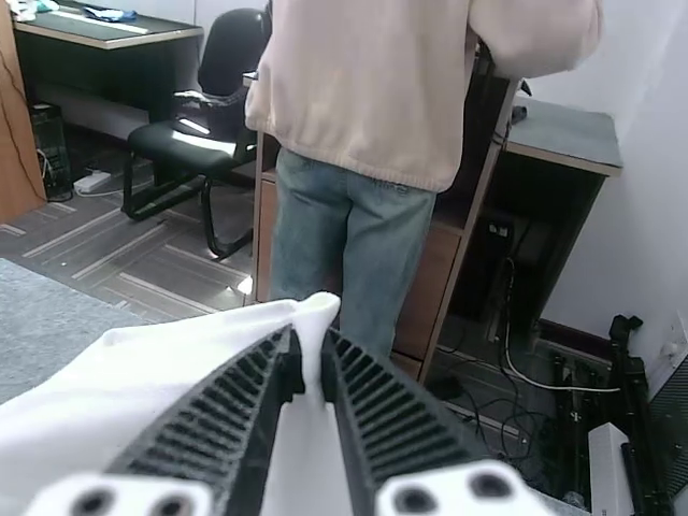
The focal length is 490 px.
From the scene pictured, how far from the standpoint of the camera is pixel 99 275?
1.72m

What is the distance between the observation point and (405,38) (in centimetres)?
73.9

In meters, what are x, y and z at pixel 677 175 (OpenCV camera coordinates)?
(0.927, -0.210, 1.334)

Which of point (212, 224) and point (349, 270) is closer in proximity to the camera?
point (349, 270)

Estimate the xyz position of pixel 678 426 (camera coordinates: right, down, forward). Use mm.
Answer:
(757, 386, 1082)

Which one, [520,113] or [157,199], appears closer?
[520,113]

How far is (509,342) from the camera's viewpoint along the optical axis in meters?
1.66

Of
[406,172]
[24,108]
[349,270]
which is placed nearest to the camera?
[406,172]

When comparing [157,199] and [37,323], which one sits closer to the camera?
[37,323]

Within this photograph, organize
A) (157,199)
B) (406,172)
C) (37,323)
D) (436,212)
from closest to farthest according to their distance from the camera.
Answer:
(37,323) < (406,172) < (436,212) < (157,199)

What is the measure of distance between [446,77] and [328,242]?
0.41 metres

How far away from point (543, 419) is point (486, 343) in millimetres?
302

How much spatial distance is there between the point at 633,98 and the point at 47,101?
2300mm

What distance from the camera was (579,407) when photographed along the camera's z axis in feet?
4.51

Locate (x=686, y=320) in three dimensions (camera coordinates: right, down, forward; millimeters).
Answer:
(855, 167, 1199)

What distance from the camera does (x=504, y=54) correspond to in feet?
2.51

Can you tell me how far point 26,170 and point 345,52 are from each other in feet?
5.26

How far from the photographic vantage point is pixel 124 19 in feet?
6.21

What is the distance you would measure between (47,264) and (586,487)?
1.79 metres

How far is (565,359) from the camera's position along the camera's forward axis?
159.4cm

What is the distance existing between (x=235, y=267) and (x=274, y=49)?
3.730ft

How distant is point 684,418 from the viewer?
3.522 feet

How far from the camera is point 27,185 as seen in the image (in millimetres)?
1887
